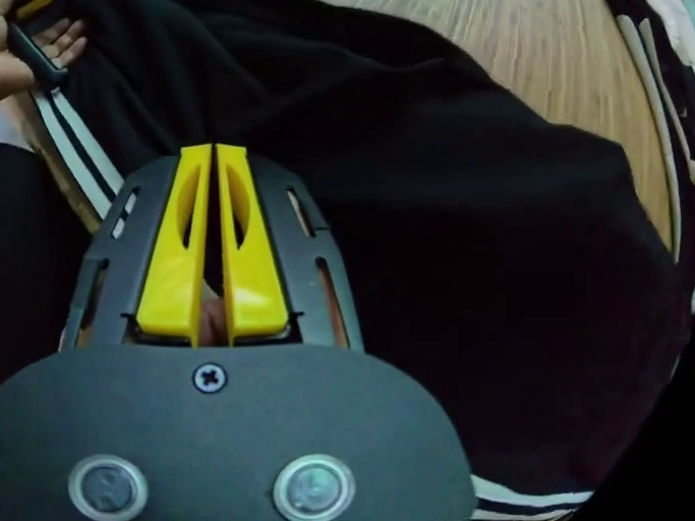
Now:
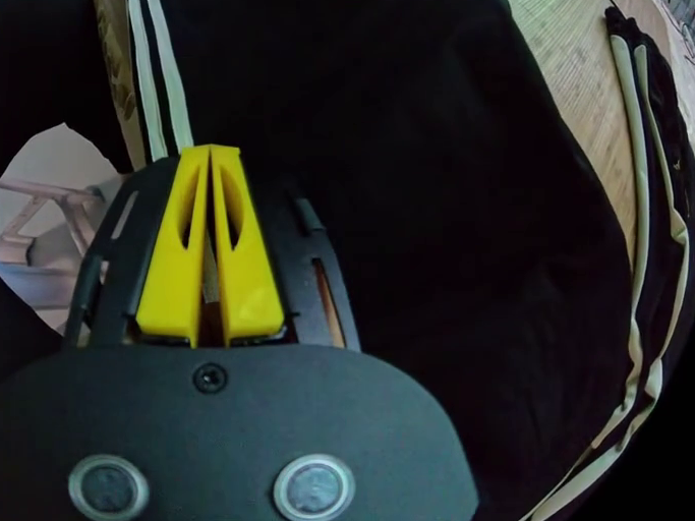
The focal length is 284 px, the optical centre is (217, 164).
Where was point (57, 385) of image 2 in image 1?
on the gripper
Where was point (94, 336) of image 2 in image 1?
on the gripper
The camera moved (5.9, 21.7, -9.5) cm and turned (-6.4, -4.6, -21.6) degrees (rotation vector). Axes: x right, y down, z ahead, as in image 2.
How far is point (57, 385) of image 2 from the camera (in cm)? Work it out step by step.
Same point in image 1: it moves with the camera, so can't triangulate
Depth by eye ≈ 4.1 cm
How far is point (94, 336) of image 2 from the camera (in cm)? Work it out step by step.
Same point in image 1: it moves with the camera, so can't triangulate
Depth by eye ≈ 5.6 cm
